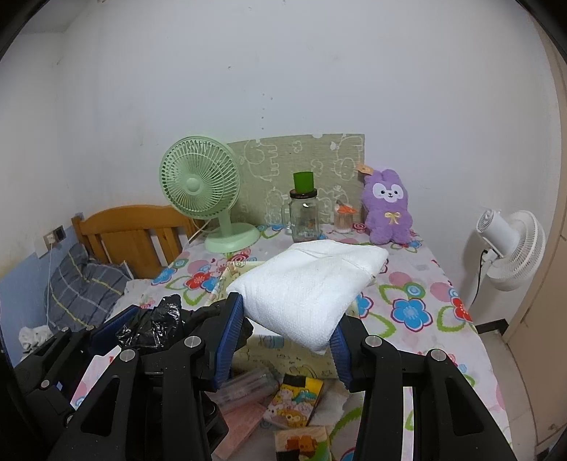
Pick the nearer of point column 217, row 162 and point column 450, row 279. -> point column 217, row 162
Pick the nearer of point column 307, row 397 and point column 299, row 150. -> point column 307, row 397
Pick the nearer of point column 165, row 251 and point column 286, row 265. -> point column 286, row 265
